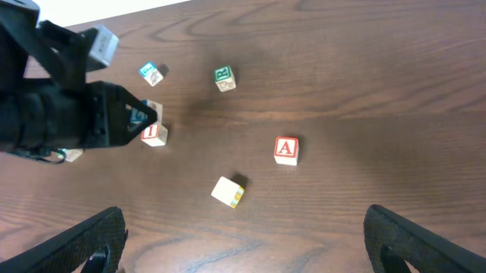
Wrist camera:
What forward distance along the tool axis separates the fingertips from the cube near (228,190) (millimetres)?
Approx. 204 millimetres
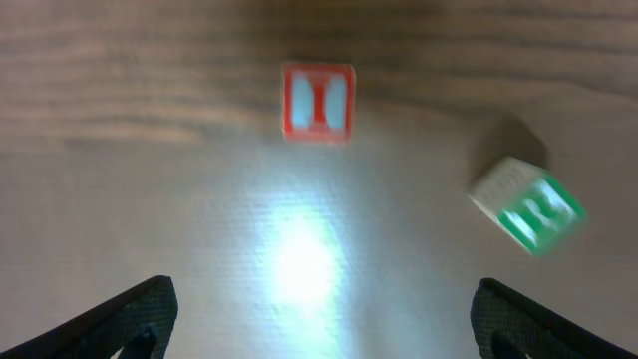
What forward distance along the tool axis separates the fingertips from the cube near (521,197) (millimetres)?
Approx. 55 millimetres
